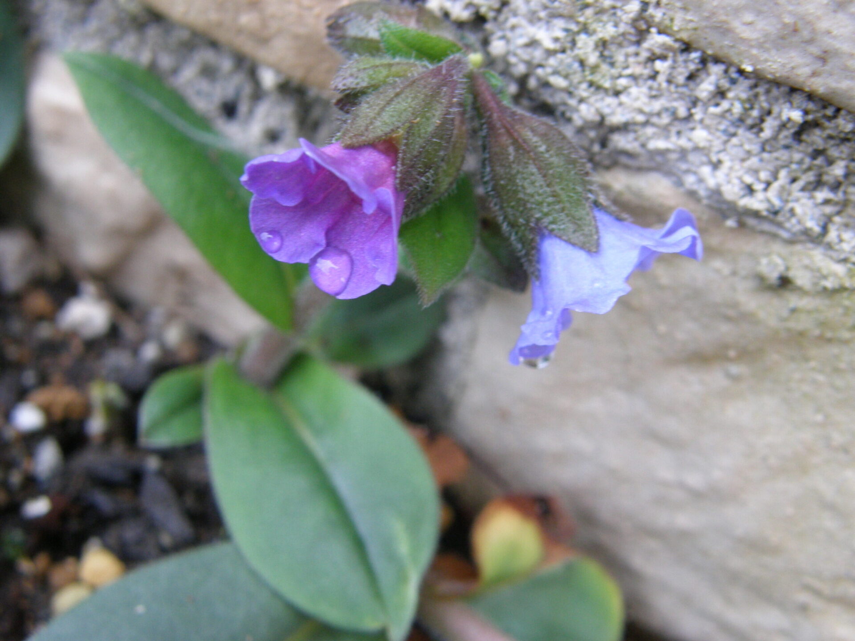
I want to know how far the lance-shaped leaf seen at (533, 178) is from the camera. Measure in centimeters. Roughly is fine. It's 10 cm away.
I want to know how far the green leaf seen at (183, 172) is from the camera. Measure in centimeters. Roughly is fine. It's 11 cm away.
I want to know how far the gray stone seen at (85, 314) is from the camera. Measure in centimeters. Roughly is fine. It's 14 cm away.
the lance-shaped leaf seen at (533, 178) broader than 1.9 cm no
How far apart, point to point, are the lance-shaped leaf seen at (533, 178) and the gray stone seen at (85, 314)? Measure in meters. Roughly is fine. Roughly 0.07 m.
